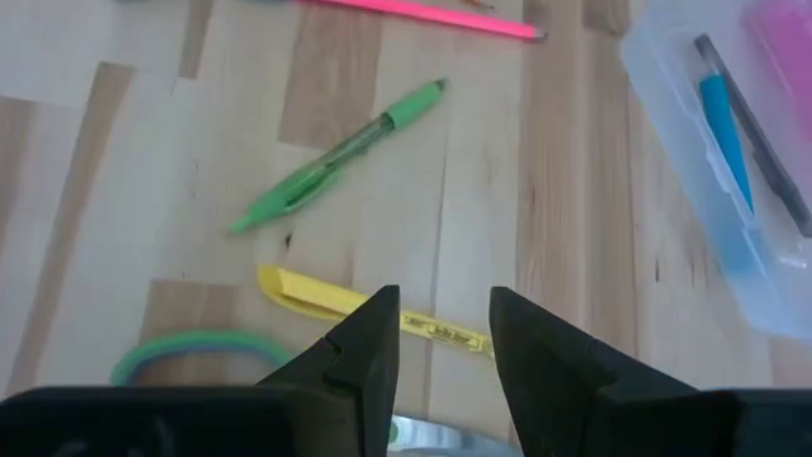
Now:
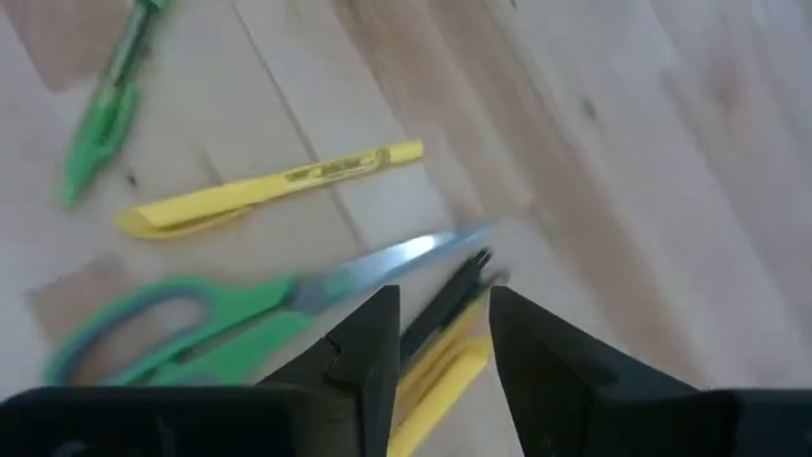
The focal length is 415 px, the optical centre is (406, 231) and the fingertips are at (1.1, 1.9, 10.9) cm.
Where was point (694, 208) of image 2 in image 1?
out of view
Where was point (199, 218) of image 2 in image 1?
[316, 306]
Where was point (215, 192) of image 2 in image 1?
[339, 291]
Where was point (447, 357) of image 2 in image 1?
out of view
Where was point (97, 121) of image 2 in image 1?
[296, 185]
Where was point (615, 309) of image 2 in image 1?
out of view
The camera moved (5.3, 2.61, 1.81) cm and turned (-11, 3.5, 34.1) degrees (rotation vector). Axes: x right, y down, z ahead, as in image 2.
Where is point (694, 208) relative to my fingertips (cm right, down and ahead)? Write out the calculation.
In image 1: out of view, so can't triangulate
Depth by eye ≈ 23.5 cm
Right of the camera ≈ 16.5 cm
Down from the camera ≈ -1.3 cm
From the fingertips = (right, down, depth) - fingertips = (16.5, -1.3, 23.5) - (1.1, 1.9, 10.9) = (15.4, -3.2, 12.6) cm
Is that point where the fingertips would close? no
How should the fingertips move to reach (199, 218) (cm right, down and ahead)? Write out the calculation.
In image 1: (316, 306)
Lens distortion: small
Without the rotation = (316, 306) rotated by (11, -3.5, -34.1) degrees = (327, 275)
Disparity in x = 327 - 199 = 128 px
Pixels from centre = 327 - 406 = -79 px
Depth = (focal length × move right - pixels from centre × move ahead) / disparity = (415 × 5.3 - (-79) × 1.81) / 128 = (2199.5 - (-142.99)) / 128 = 2342.49 / 128 = 18.3 cm
Right of the camera = (x - centre x) × depth / focal length = (199 - 406) × 18.3 / 415 = -9.1 cm
Down from the camera = (y - centre y) × depth / focal length = (218 - 231) × 18.3 / 415 = -0.6 cm
From the fingertips = (right, down, depth) - fingertips = (-9.1, -0.6, 18.3) - (1.1, 1.9, 10.9) = (-10.2, -2.5, 7.4) cm
Is that point where the fingertips would close? no
